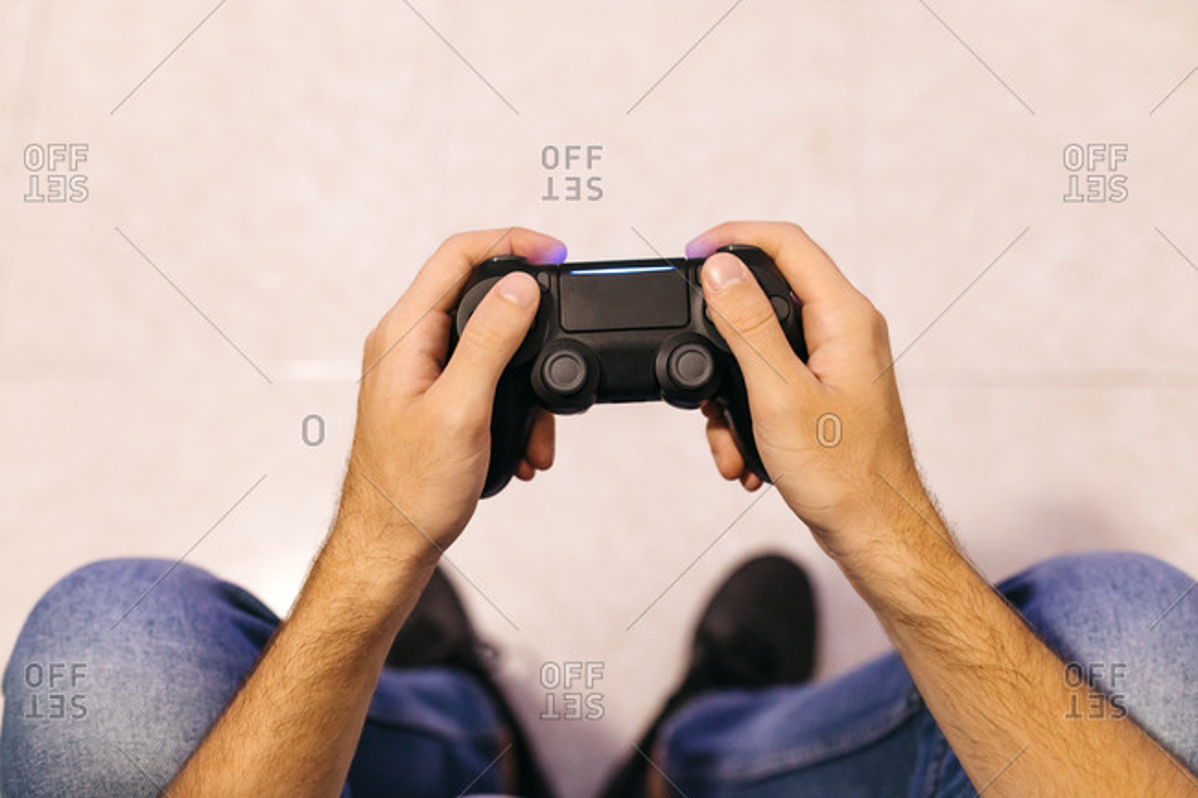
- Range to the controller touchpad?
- 59.5 centimeters
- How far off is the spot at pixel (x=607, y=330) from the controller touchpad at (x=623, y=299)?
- 1.6 centimeters
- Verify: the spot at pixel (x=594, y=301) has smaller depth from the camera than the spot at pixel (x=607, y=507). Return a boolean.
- true
